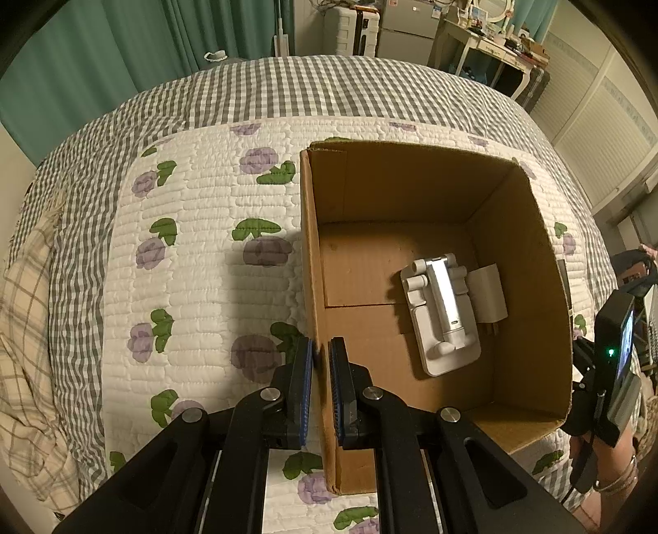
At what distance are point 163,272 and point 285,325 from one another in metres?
0.14

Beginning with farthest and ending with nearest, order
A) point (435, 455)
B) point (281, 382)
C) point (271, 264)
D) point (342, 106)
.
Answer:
point (342, 106) > point (271, 264) > point (281, 382) > point (435, 455)

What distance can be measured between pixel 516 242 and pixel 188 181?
1.100 feet

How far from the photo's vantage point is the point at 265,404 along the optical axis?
0.07 meters

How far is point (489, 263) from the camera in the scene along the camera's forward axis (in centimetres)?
20.2

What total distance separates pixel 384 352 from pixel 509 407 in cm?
13.5

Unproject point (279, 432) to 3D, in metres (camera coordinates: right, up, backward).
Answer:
(-0.016, -0.045, -0.065)

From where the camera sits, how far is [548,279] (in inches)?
5.37

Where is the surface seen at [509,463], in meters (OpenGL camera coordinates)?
(0.050, -0.051, -0.043)

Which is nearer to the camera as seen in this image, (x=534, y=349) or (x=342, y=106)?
(x=534, y=349)

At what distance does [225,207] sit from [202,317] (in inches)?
4.49

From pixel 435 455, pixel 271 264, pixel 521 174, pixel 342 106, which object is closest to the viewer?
pixel 435 455

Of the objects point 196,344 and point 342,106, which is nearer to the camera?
point 196,344

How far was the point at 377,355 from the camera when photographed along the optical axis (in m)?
0.19

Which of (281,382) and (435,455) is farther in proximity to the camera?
(281,382)

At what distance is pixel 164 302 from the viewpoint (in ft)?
0.67

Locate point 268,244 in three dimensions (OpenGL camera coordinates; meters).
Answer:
(-0.059, 0.035, -0.230)

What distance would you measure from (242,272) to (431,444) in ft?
0.66

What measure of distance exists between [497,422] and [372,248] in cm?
18.4

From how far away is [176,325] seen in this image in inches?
7.87

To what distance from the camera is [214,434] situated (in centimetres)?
6.3

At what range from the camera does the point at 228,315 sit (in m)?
0.21

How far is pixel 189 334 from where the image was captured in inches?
7.92
